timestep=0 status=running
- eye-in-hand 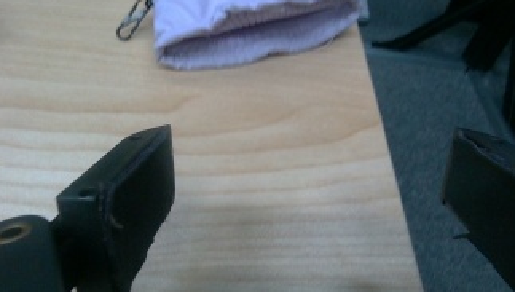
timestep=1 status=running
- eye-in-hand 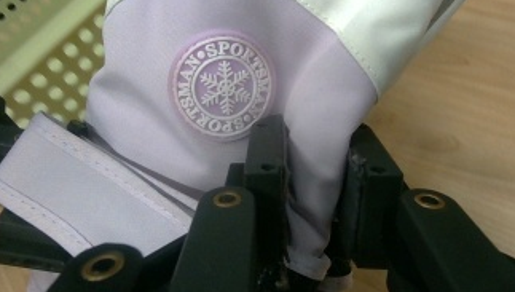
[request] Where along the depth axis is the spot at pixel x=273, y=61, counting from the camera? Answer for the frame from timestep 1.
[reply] approx. 9.0 cm
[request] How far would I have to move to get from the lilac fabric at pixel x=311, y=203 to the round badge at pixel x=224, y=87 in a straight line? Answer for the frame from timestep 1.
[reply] approx. 3.8 cm
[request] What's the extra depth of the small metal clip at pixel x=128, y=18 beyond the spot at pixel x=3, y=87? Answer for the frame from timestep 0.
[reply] approx. 3.9 cm
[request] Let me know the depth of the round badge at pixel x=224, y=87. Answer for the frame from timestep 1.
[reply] approx. 9.1 cm
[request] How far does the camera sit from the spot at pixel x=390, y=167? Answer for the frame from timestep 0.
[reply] approx. 15.2 cm
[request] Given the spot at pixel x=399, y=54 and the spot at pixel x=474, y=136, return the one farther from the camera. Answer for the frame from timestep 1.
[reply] the spot at pixel x=474, y=136
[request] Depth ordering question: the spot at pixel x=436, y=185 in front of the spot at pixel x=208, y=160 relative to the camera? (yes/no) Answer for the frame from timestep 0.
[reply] no
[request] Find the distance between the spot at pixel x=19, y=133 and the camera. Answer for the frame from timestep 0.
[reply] approx. 15.0 cm
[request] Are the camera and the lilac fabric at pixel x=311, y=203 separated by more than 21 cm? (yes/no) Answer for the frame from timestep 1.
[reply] no
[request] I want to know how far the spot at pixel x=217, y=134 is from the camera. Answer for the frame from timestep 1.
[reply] approx. 9.5 cm
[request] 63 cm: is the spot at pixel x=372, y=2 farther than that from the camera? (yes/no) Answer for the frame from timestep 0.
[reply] yes
